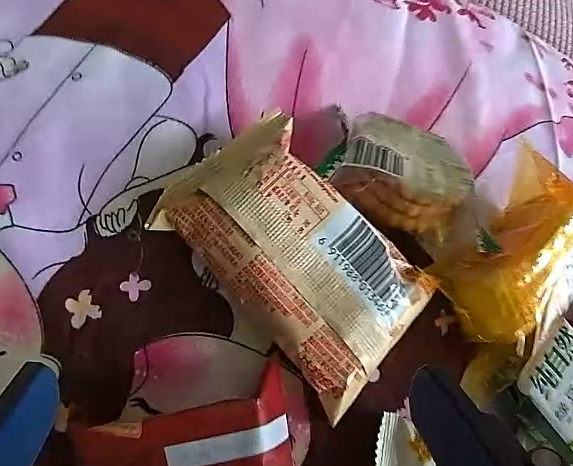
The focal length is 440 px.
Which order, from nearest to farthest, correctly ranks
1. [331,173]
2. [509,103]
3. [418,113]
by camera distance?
[331,173] < [418,113] < [509,103]

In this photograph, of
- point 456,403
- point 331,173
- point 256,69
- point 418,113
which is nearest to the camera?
point 456,403

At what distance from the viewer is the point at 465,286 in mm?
151

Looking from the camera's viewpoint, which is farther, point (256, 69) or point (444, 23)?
point (444, 23)

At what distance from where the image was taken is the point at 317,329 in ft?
0.46

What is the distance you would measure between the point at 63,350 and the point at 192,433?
57mm

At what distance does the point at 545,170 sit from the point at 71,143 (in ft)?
0.67

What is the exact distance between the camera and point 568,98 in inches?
10.19

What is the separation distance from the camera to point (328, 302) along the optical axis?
0.14 m

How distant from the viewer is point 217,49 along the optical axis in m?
0.19

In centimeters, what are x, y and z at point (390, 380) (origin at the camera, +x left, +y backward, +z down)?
(-4.2, -16.5, 5.8)

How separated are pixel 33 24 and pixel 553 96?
1.037ft

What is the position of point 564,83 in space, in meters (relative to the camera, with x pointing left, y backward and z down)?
(-0.207, -0.264, -0.109)

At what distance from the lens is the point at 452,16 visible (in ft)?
0.82

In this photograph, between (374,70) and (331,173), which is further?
(374,70)

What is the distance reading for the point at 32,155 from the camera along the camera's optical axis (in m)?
0.15

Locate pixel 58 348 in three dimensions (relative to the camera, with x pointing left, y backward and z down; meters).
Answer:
(0.081, -0.139, 0.042)

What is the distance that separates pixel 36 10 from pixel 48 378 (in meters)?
0.18

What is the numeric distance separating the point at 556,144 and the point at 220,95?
0.20 metres

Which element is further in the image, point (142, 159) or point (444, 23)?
point (444, 23)

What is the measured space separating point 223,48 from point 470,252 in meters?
0.14

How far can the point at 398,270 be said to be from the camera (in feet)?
0.49

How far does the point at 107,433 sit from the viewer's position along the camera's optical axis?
0.12 metres
